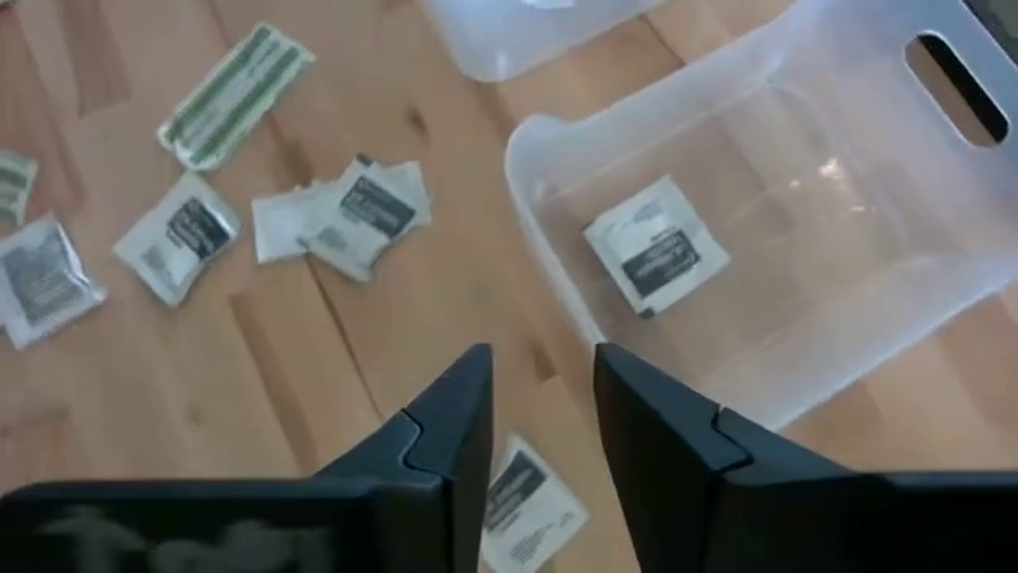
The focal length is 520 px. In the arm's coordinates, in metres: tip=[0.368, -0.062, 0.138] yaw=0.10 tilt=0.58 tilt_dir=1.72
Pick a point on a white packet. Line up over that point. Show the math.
White packet: pixel (185, 231)
Where the gripper would land: (538, 388)
Gap right in the picture ~ -0.181 m
Gap up in the picture ~ 0.078 m
Picture right, in the arm's axes = (cos(yaw), sin(yaw)) = (cos(0.10), sin(0.10)) = (0.995, 0.100)
Picture up, in the arm's axes = (-sin(yaw), cos(yaw)) = (-0.100, 0.995)
Move = gap right * picture right + gap up * picture up = -0.181 * (0.995, 0.100) + 0.078 * (-0.100, 0.995) = (-0.188, 0.060) m
New position = tip + move = (0.368, -0.062) + (-0.188, 0.060) = (0.180, -0.002) m
Distance to move = sqrt((-0.188)**2 + 0.060**2) = 0.197 m
Lined up to begin with (within 0.02 m)? 0.197 >= 0.02, so no
